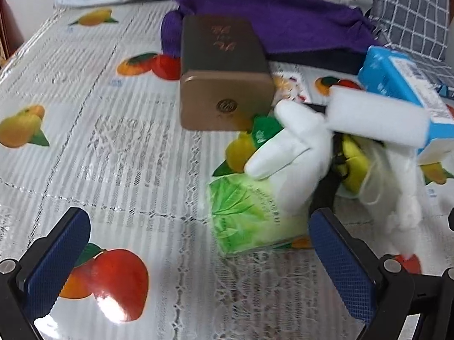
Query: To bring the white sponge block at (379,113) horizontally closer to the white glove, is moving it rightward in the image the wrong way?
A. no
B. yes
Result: B.
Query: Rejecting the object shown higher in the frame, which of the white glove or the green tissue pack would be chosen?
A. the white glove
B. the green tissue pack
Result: B.
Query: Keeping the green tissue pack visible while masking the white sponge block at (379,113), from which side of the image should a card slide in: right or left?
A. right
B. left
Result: A.
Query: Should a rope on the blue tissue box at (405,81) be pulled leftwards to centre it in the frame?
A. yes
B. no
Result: A.
